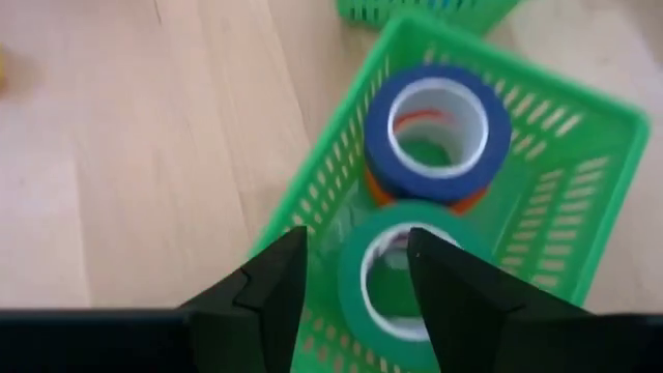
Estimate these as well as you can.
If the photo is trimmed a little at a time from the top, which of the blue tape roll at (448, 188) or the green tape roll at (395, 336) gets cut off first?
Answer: the blue tape roll
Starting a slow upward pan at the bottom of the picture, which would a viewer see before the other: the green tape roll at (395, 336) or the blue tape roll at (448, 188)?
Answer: the green tape roll
